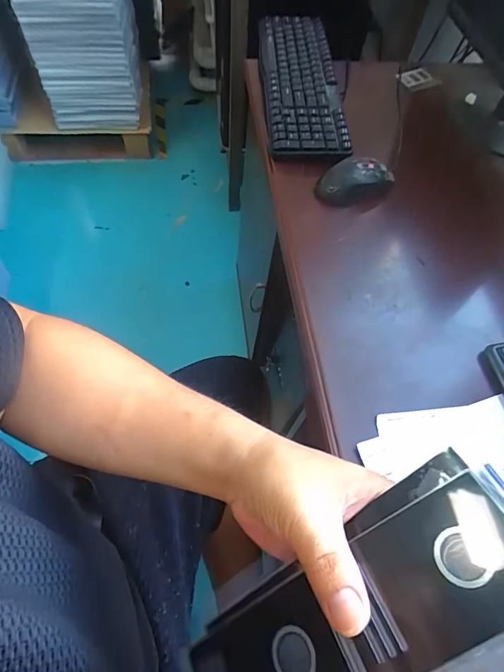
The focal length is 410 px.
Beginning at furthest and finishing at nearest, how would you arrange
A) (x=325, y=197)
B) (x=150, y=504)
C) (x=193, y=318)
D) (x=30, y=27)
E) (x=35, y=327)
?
(x=193, y=318) > (x=30, y=27) > (x=325, y=197) > (x=150, y=504) > (x=35, y=327)

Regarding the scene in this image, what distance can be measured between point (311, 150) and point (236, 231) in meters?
0.881

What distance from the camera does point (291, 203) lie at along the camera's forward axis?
589mm

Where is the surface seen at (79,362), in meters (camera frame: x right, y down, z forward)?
(-0.118, 0.018, 0.278)

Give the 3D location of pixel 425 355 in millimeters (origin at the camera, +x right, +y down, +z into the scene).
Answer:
(203, 23, 475)

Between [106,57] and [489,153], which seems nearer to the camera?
[489,153]

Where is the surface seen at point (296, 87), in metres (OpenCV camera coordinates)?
(0.073, -0.404, 0.658)

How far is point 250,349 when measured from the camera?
3.193 feet

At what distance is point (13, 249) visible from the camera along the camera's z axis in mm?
1504

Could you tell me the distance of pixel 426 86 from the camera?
756 mm

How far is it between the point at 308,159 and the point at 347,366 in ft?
1.068

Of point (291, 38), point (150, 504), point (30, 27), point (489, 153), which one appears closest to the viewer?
point (150, 504)

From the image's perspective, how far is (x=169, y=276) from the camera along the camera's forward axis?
167.7cm

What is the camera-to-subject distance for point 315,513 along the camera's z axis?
0.682 ft

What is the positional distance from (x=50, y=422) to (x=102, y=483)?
0.555ft

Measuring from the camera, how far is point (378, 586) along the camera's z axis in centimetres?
20.0

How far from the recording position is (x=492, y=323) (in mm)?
497

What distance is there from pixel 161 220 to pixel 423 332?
1.281 metres

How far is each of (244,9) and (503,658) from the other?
3.531 ft

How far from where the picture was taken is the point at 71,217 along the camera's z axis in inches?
60.75

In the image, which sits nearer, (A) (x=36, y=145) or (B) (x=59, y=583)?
(B) (x=59, y=583)

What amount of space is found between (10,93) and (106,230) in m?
0.507

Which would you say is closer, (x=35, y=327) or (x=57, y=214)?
(x=35, y=327)
